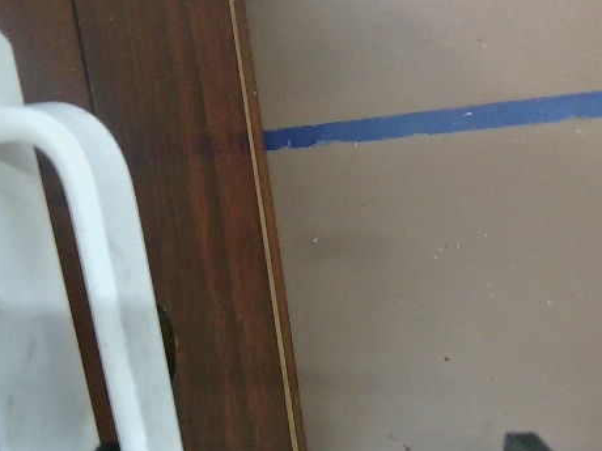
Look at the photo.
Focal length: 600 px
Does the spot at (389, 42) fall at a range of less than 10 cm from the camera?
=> no
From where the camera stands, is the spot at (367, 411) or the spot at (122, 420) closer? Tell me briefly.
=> Going with the spot at (122, 420).
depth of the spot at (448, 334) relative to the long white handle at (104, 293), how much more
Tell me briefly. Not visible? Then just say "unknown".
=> By about 14.9 cm.
